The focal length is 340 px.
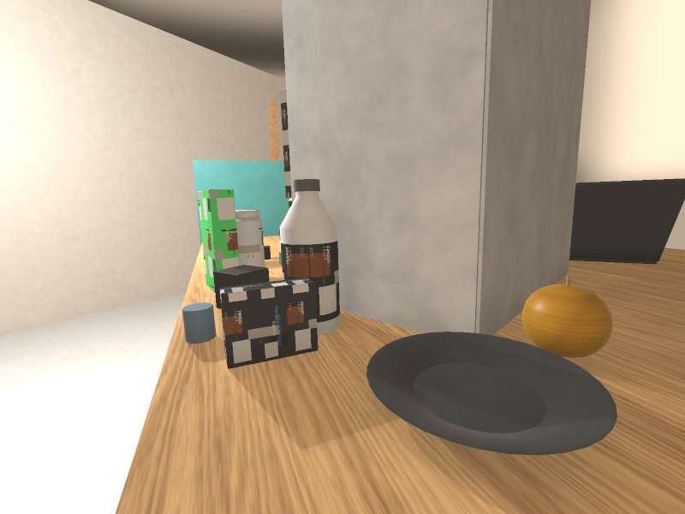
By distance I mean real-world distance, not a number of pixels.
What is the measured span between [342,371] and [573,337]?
201 mm

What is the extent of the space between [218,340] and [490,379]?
0.913 feet

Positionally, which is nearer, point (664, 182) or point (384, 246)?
point (384, 246)

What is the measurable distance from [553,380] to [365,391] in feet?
0.47

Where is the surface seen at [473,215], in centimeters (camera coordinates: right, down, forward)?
(12.6, -4.0, 32.5)

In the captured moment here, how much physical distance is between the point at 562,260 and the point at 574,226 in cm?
17.1

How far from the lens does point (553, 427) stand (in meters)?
0.21

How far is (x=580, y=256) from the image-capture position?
76.5cm

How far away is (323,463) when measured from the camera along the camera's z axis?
19.7cm

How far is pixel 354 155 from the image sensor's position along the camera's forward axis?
1.361 feet

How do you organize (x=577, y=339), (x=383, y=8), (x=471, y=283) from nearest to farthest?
(x=577, y=339), (x=471, y=283), (x=383, y=8)

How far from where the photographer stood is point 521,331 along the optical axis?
380mm

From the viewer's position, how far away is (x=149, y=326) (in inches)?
97.69

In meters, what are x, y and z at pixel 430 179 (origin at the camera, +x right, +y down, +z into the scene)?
(0.091, -0.080, 0.350)

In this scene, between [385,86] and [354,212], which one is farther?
[354,212]

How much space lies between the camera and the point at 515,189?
0.38 m

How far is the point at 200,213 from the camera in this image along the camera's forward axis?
0.61 m
